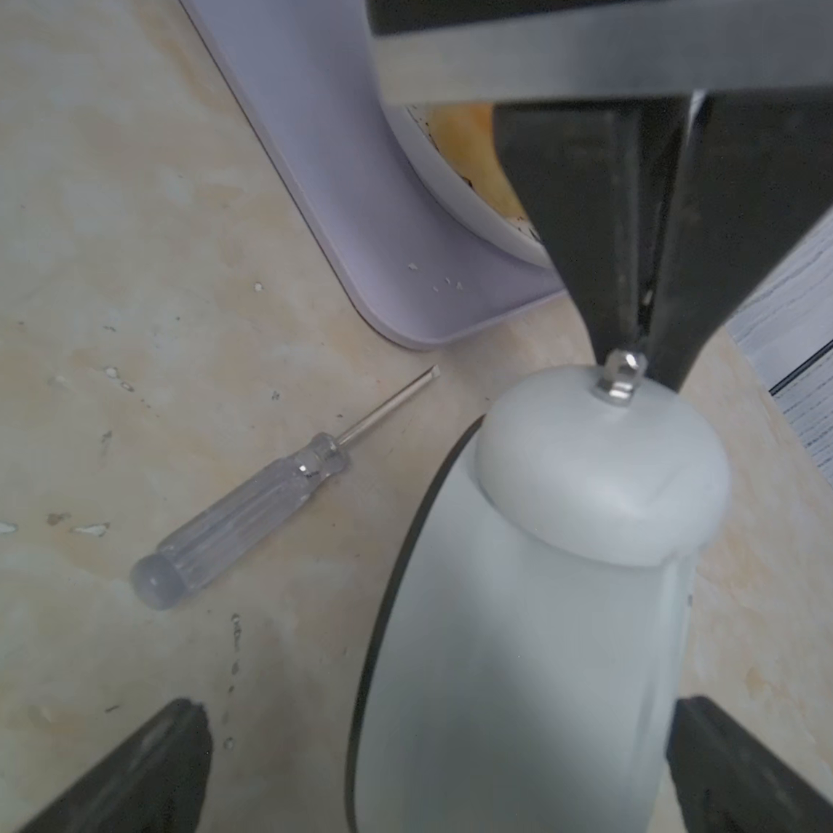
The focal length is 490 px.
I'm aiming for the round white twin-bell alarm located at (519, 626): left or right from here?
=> right
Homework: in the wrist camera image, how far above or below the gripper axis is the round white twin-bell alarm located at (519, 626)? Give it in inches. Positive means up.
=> 0.8
